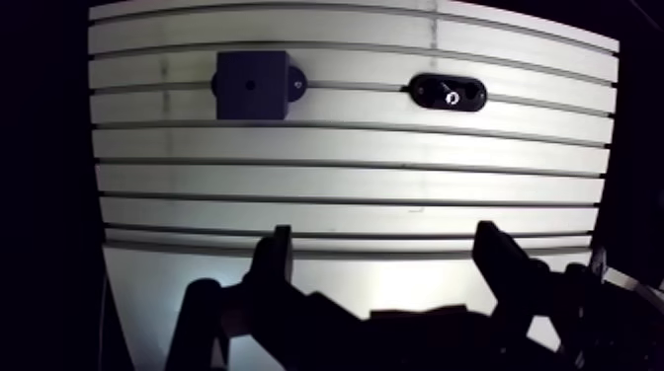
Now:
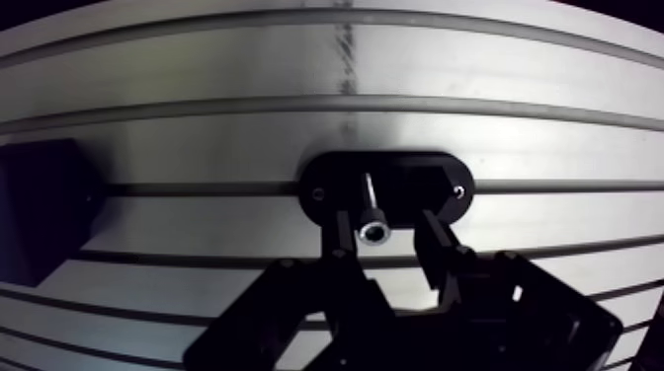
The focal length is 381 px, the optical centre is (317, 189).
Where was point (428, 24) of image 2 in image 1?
[466, 21]
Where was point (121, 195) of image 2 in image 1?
[314, 87]
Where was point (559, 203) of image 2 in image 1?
[529, 111]
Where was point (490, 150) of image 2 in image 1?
[493, 79]
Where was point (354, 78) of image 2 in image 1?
[436, 42]
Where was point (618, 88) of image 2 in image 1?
[558, 56]
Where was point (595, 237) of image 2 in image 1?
[551, 133]
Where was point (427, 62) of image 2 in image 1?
[466, 38]
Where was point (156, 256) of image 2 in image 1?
[327, 124]
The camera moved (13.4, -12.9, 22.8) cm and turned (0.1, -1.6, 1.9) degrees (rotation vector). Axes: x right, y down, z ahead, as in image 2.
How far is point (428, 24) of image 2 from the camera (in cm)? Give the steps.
In image 1: (466, 21)
Lens distortion: too large to triangulate
Estimated depth ≈ 20.0 cm
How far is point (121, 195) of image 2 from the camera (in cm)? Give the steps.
In image 1: (314, 87)
Lens distortion: too large to triangulate
Estimated depth ≈ 22.9 cm
